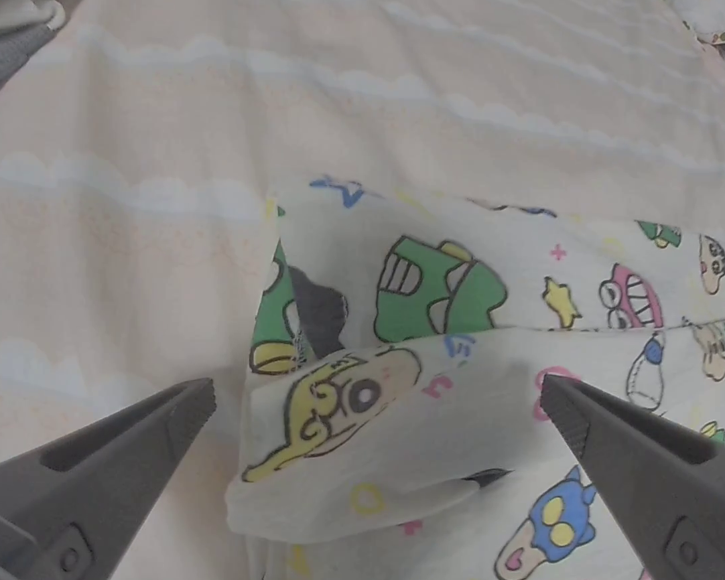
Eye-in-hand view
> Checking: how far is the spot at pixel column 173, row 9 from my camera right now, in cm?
13.9 cm
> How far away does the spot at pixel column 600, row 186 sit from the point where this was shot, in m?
0.178 m
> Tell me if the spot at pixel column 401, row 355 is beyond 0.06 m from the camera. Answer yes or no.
yes
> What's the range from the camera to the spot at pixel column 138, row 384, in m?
0.107 m
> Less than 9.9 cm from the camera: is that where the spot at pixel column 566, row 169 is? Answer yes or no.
no
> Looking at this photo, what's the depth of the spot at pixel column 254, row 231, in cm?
12.8 cm
